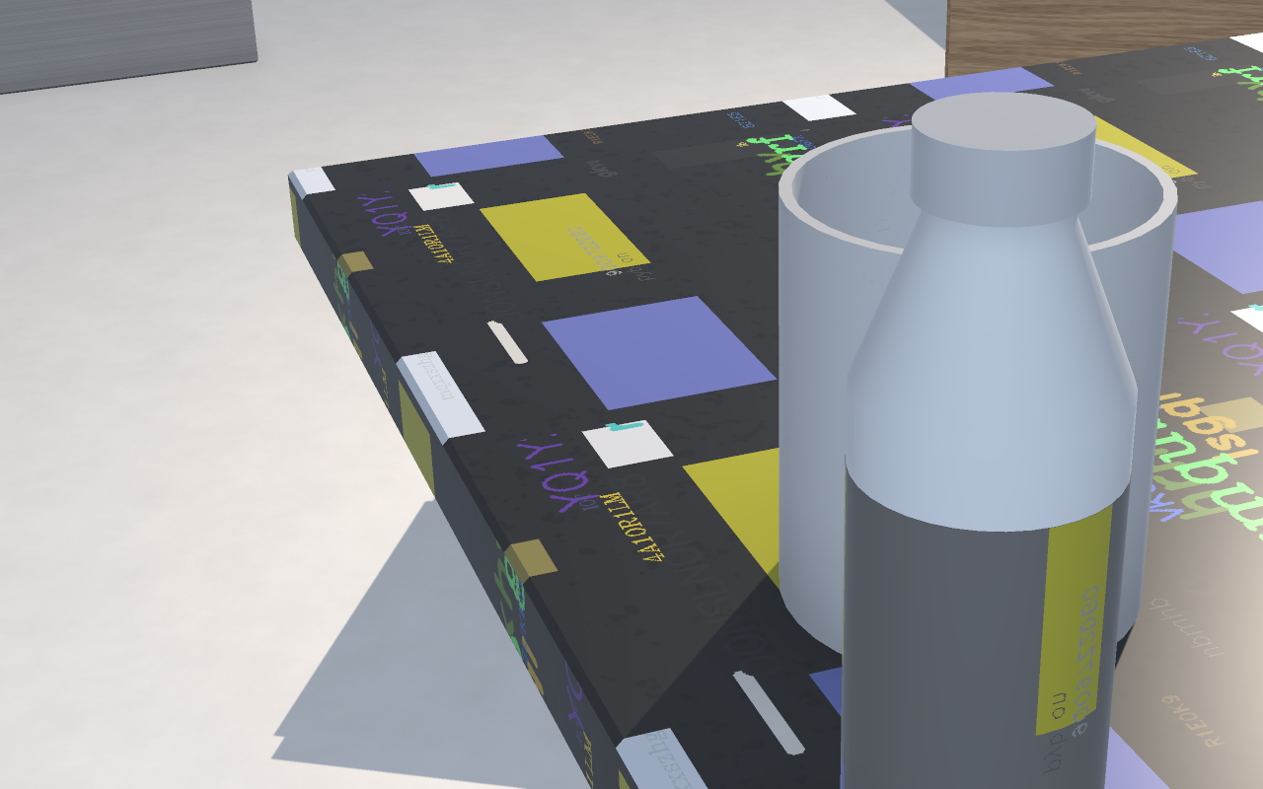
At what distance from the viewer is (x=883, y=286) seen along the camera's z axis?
431 millimetres

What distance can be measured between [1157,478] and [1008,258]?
0.236 meters

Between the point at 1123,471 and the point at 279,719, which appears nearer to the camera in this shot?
the point at 1123,471

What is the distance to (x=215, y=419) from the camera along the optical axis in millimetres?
2107

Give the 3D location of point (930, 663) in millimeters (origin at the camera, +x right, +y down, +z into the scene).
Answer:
(52, 47, 357)

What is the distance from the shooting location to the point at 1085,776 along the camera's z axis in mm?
373

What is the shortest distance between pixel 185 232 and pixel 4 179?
1.192 feet

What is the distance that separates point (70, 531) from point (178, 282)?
1.947ft

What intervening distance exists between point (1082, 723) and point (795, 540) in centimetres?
12.6

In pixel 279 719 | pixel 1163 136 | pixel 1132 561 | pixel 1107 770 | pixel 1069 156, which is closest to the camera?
pixel 1069 156

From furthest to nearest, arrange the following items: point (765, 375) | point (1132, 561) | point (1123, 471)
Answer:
1. point (765, 375)
2. point (1132, 561)
3. point (1123, 471)

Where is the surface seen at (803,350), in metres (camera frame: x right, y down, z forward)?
(0.039, -0.010, 0.457)

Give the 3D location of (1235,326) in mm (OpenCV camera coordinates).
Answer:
(188, -21, 634)

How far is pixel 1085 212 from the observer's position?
0.491 m

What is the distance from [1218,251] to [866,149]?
24.1 cm

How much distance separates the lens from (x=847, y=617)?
37.4 centimetres

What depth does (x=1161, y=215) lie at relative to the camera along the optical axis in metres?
0.440

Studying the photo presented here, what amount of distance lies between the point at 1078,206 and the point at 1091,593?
0.069m

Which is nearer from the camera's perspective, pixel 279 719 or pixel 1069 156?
pixel 1069 156

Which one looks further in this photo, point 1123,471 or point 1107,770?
point 1107,770

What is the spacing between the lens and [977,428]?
0.335 metres

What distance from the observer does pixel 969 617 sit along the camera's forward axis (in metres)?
0.350

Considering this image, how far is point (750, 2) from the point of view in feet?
11.363
